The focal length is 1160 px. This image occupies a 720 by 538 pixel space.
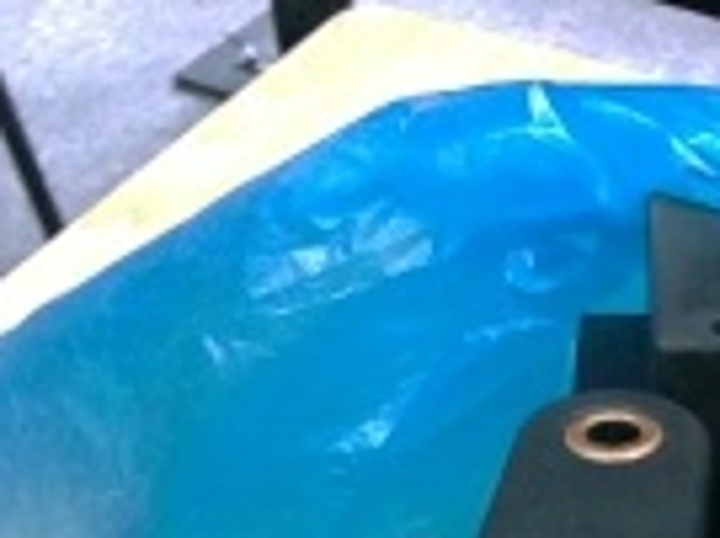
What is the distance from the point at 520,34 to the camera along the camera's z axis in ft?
5.655

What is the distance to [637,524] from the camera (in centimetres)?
6.5

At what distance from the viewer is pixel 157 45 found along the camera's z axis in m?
1.911

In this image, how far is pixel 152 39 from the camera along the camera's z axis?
192.1 cm

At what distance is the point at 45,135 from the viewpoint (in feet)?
5.762

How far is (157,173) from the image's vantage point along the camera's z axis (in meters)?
0.636

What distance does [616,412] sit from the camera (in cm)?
7.5

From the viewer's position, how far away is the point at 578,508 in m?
0.067
